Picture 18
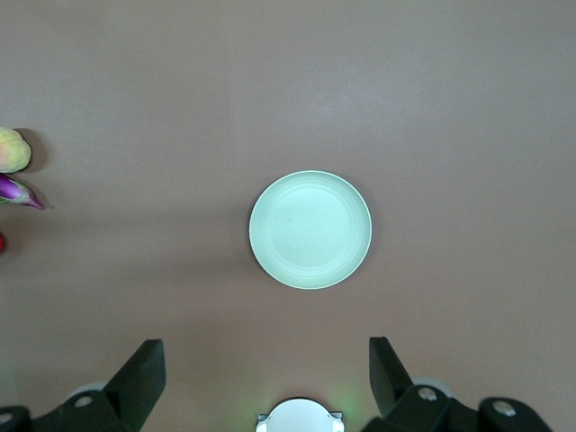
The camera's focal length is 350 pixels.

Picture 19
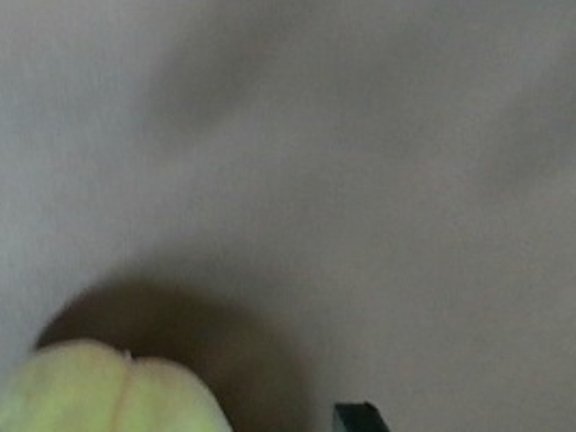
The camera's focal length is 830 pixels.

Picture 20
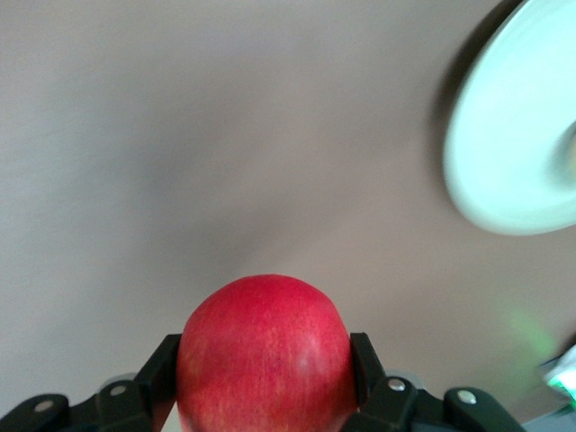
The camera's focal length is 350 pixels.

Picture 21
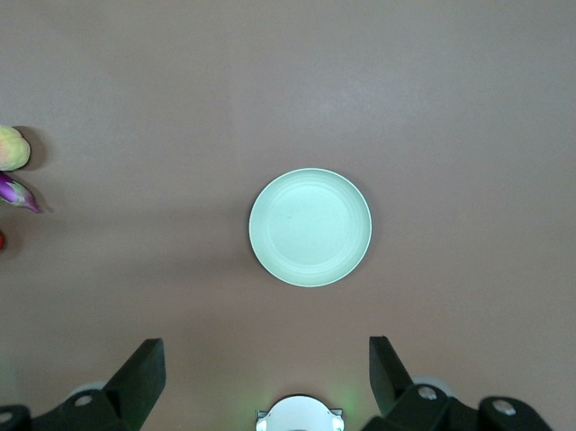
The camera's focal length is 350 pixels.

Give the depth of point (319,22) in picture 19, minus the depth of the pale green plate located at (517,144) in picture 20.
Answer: -8.9 cm
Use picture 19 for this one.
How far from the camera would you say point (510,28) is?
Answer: around 20.8 cm
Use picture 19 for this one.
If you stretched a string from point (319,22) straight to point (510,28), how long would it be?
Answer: around 4.5 cm
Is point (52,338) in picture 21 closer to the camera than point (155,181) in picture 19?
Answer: no
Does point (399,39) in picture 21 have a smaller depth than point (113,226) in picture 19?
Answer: no
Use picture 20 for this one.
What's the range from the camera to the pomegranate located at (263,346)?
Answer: around 11.5 cm
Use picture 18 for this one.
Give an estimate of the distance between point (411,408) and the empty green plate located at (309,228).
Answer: around 56.4 cm
